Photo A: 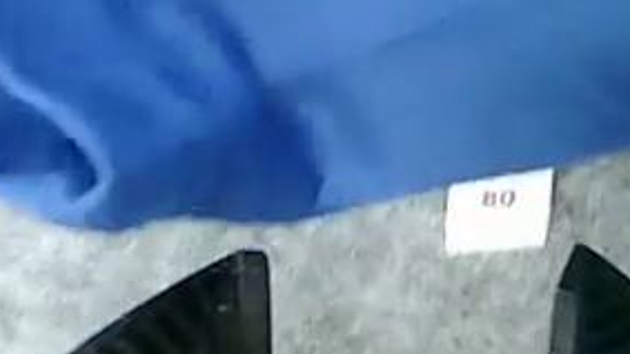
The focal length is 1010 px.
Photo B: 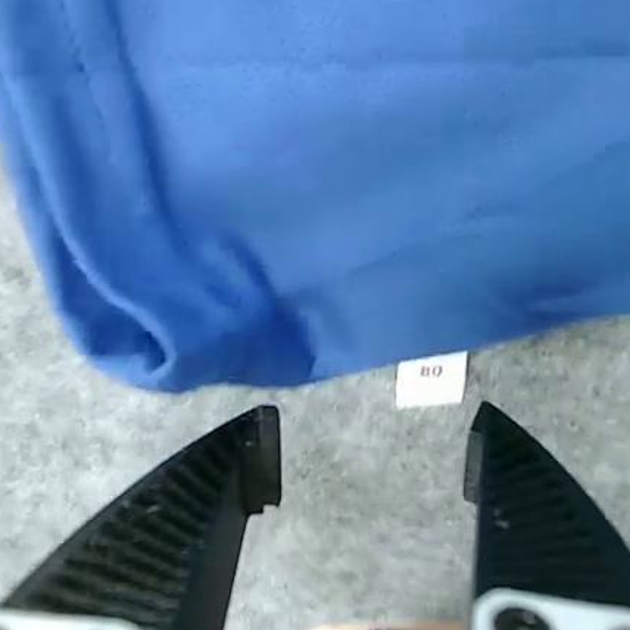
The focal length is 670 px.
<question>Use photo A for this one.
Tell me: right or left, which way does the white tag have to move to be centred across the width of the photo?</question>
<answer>left</answer>
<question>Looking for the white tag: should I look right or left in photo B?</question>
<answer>right</answer>
